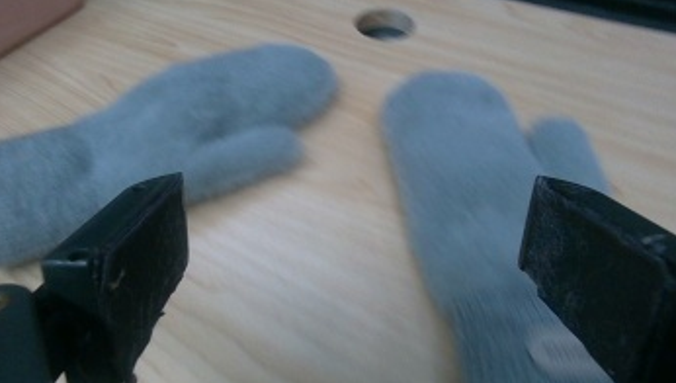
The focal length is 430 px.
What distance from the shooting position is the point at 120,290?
6.7cm

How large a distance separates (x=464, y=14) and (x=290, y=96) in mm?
198

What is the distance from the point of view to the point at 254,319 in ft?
0.66

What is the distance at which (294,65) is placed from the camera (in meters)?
0.28

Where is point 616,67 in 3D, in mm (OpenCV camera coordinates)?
(205, -92, 322)

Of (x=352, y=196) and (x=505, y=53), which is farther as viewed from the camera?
(x=505, y=53)

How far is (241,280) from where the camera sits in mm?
211

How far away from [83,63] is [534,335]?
356 millimetres

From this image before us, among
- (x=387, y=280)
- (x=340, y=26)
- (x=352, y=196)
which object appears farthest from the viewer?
(x=340, y=26)

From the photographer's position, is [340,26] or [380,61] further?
[340,26]

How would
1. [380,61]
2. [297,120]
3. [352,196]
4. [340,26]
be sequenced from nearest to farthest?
[352,196]
[297,120]
[380,61]
[340,26]

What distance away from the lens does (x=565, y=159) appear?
244mm

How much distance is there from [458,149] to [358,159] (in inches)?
2.40

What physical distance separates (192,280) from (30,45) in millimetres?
282

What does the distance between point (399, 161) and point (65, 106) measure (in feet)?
0.79

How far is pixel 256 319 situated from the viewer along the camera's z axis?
20.0 centimetres

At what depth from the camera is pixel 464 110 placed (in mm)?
249

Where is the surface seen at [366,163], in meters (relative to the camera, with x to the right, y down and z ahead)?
(0.017, -0.017, 0.260)

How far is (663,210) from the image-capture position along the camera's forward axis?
0.24 metres

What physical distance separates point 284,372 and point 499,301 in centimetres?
9.5

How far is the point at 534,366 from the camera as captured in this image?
6.22 inches

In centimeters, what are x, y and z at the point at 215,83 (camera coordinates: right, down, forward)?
(-7.6, -6.7, 25.6)

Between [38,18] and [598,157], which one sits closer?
[598,157]
